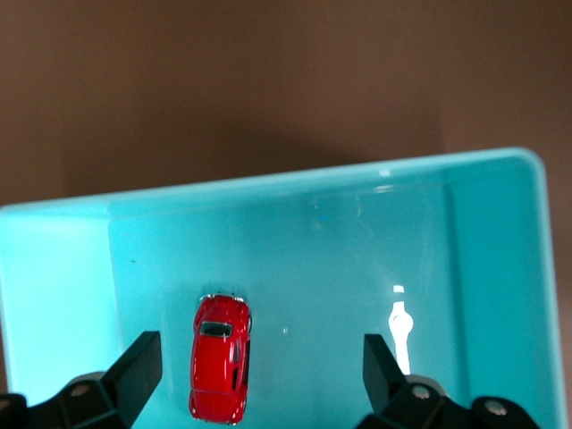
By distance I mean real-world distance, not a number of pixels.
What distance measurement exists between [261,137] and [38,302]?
199 millimetres

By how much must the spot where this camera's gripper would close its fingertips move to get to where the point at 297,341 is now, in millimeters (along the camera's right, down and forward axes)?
(18, 46, 125)

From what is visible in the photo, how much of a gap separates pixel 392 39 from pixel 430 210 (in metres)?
0.138

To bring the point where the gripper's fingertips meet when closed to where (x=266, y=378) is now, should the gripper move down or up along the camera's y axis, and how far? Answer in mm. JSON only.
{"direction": "down", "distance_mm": 79}

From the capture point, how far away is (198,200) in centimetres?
25.8

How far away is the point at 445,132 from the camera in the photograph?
0.268 meters

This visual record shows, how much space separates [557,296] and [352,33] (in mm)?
261

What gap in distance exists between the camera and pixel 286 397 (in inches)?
11.47

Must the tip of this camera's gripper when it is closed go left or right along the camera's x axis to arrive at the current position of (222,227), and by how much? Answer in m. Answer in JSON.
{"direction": "left", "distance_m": 0.044}

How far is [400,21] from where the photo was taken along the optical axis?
27.0 centimetres

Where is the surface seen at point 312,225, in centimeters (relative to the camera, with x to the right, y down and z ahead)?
(2.0, 0.8, 28.2)

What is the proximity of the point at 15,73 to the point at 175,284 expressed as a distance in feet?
0.785

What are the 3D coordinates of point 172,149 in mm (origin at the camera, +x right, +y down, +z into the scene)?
(-98, -57, 295)

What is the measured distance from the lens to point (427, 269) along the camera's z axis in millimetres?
274

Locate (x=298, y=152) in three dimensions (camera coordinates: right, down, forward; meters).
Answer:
(0.008, -0.052, 0.282)

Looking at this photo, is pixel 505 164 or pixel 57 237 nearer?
pixel 505 164

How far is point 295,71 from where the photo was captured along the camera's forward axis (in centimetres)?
28.1

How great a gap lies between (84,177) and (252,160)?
0.500 ft

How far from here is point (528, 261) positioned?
0.648ft

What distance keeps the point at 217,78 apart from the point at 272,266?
165 mm

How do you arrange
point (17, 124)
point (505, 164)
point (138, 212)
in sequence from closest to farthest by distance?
point (505, 164)
point (138, 212)
point (17, 124)

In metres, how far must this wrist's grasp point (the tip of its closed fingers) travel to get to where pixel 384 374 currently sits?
0.065

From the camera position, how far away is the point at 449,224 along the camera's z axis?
27.0 centimetres

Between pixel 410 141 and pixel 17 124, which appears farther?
pixel 17 124

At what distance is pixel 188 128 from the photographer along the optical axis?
0.293m

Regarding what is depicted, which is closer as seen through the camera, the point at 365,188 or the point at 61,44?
the point at 365,188

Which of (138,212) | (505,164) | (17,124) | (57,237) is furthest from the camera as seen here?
(17,124)
